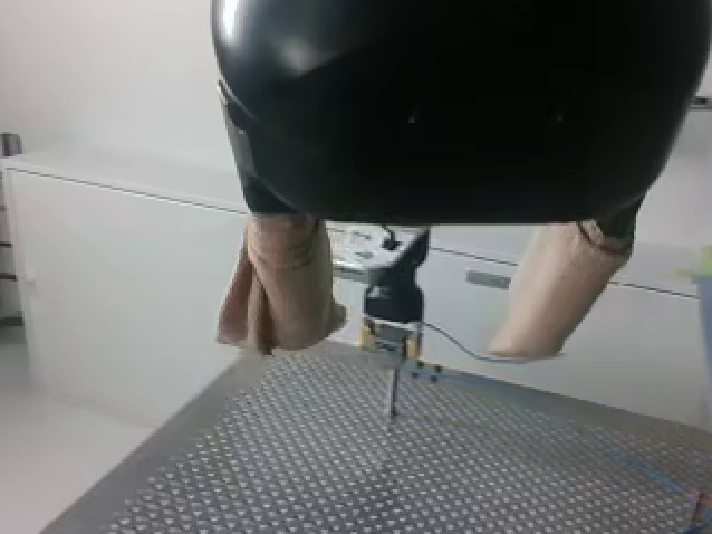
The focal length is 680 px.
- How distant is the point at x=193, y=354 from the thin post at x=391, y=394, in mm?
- about 1007 millimetres
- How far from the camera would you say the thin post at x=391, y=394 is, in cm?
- about 89.5 centimetres
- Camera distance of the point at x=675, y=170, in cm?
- about 146.0 centimetres
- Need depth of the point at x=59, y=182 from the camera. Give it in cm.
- about 174.6 centimetres
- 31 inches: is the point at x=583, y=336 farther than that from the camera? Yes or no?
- yes
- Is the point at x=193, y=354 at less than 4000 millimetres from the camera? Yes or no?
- yes
